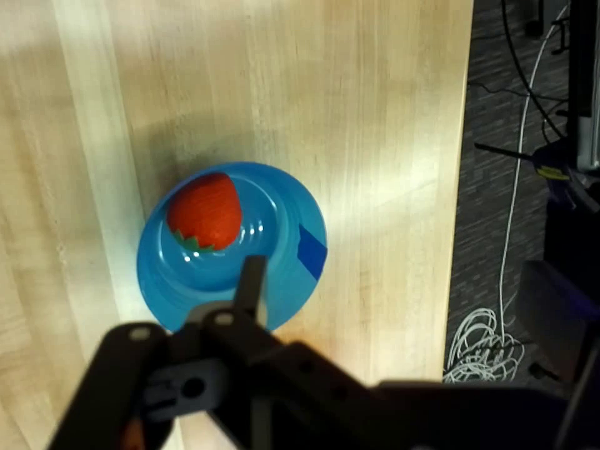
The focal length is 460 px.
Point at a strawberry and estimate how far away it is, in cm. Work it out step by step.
Location: (205, 211)
Opposite edges: (167, 225), (240, 205)
Span in the image = √((240 − 167)² + (225 − 205)²) = 76 px
True span ≈ 4.4 cm
Distance = focal length × true span ÷ span in the image = 460 × 4.4 ÷ 76 = 26.6 cm
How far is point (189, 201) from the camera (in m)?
0.27
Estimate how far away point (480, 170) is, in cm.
189.6
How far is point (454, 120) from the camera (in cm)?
38.0
